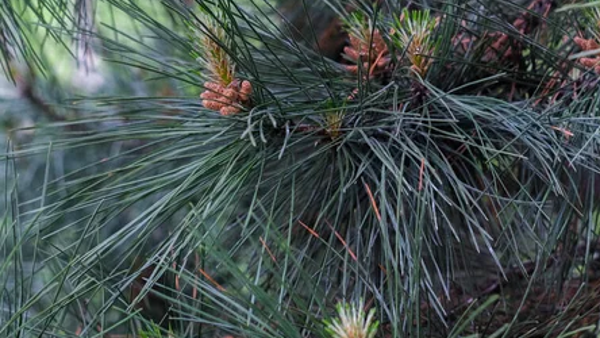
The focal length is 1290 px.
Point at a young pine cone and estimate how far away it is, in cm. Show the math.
Pixel: (226, 96)
Edges: (202, 99), (252, 92)
Size in pixels = sqrt((252 - 202)**2 + (99 - 92)**2) = 50 px
Real size ~ 4.0 cm
Depth = focal length * real size / size in pixels = 1290 * 4.0 / 50 = 103.2 cm
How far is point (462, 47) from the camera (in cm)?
116.1
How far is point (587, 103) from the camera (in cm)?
108.5
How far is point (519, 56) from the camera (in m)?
1.161
